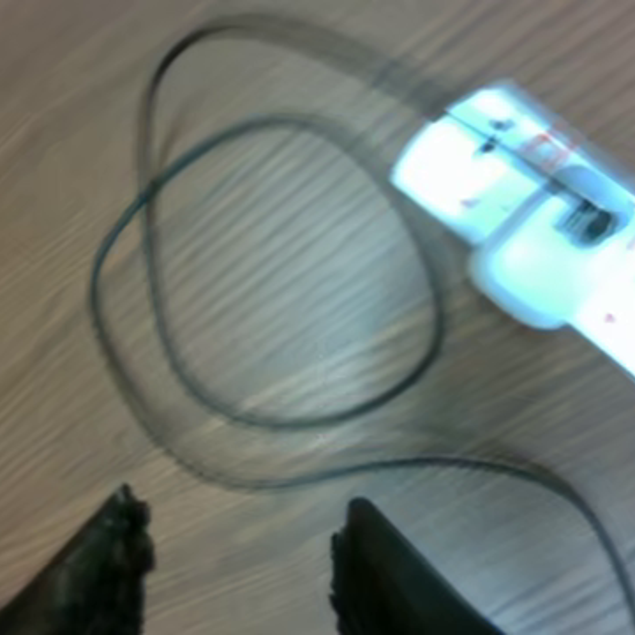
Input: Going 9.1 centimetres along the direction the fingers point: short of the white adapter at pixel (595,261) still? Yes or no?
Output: Yes.
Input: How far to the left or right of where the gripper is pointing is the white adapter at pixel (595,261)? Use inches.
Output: right 5.8
